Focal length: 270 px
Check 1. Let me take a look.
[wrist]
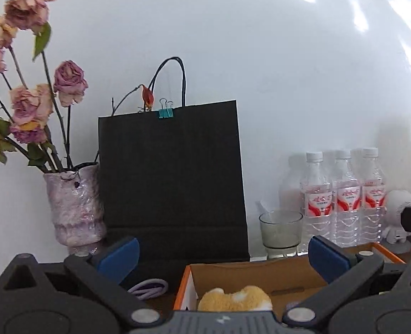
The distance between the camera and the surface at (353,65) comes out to 47 cm.
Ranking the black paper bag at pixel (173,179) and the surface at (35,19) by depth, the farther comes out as the black paper bag at pixel (173,179).
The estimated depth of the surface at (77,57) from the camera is 53 cm.
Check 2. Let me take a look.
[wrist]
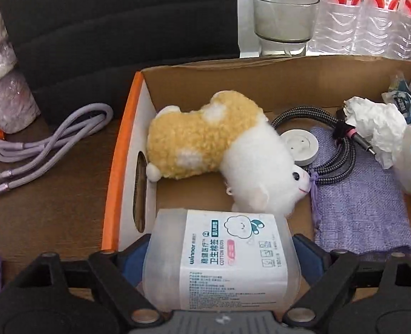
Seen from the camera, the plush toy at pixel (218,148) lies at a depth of 20 cm.
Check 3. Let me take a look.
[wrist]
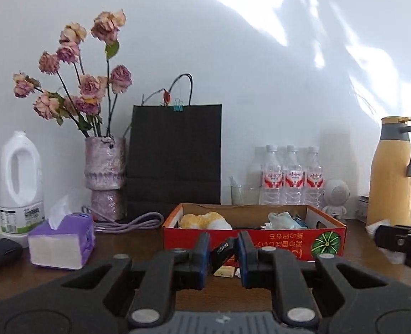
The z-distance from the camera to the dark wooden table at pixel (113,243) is 53 cm.
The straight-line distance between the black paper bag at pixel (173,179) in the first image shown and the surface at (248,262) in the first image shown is 18 cm.
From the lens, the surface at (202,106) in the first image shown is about 42 cm away.
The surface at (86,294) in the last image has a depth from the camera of 6 cm.
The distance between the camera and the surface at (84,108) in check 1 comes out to 54 cm.
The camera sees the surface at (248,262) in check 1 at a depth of 40 cm.
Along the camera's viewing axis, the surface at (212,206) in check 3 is 64 cm out.
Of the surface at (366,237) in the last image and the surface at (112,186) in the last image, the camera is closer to the surface at (366,237) in the last image.
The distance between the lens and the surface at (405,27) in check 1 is 44 cm.
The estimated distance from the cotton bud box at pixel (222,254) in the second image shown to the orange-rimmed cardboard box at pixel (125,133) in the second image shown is 11 cm.
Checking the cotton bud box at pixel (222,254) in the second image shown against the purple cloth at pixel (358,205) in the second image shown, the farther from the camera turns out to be the purple cloth.
